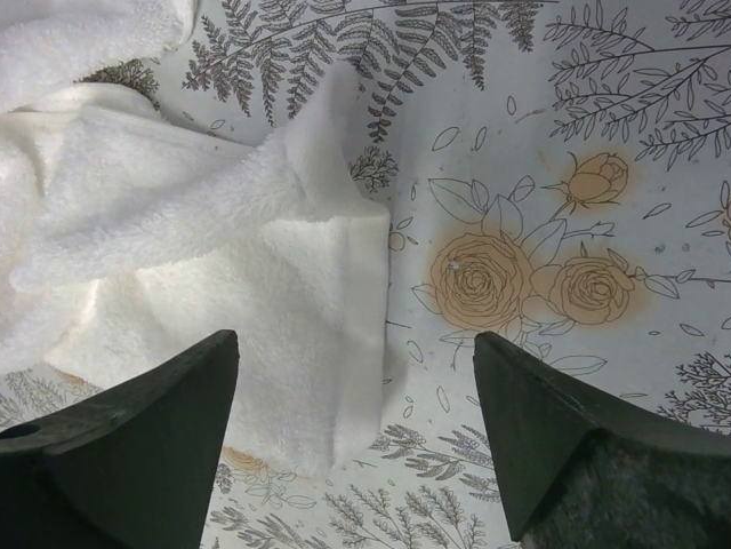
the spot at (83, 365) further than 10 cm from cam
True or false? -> true
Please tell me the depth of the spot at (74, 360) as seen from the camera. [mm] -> approximately 278 mm
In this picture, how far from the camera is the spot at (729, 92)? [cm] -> approximately 15.1 cm
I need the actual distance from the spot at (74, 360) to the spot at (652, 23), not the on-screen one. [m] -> approximately 0.310 m
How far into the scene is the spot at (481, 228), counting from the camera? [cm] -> approximately 19.3 cm
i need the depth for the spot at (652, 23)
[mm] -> approximately 154 mm
